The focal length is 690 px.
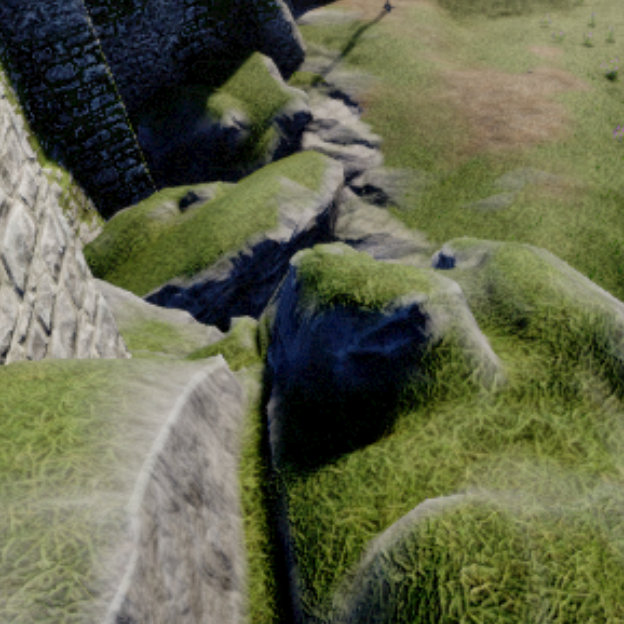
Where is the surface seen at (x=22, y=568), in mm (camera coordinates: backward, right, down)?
(-3034, -1052, 905)

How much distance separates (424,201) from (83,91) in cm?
1132

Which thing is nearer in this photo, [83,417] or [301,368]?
[83,417]

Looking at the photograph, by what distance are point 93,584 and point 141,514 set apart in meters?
0.39

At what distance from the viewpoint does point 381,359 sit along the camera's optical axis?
4.63 meters

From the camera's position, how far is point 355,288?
465 cm

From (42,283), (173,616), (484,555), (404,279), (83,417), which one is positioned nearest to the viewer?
(484,555)

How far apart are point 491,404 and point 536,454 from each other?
0.40m

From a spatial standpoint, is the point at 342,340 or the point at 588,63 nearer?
the point at 342,340

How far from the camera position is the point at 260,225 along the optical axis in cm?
1954

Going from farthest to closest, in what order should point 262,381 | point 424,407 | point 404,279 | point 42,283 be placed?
point 262,381 → point 42,283 → point 404,279 → point 424,407

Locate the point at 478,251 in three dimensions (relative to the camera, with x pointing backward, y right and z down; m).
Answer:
(-7.84, 1.93, -0.71)

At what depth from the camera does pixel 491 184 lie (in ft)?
71.1

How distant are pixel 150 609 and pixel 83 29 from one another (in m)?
20.6

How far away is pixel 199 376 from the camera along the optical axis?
551cm

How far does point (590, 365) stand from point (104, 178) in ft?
68.1

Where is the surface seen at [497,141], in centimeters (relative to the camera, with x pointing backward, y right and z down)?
(-2323, 657, -602)

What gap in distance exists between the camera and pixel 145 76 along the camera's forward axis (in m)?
27.9

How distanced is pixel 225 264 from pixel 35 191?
1247 centimetres

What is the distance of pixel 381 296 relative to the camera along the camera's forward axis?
455cm

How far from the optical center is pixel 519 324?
5.49 metres

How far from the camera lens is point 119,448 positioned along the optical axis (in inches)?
151

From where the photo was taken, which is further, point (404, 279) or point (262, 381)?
point (262, 381)
